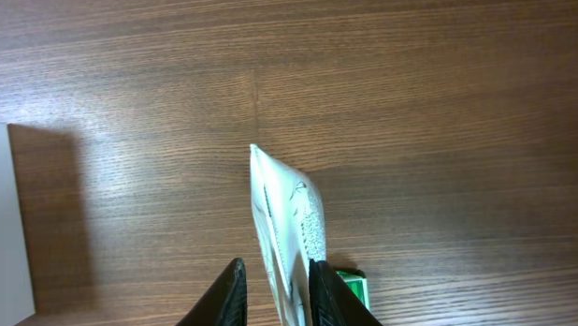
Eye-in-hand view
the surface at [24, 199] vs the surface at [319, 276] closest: The surface at [319, 276]
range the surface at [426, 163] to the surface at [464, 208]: 5.5 cm
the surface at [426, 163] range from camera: 28.3 cm
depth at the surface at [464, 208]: 28.3 cm
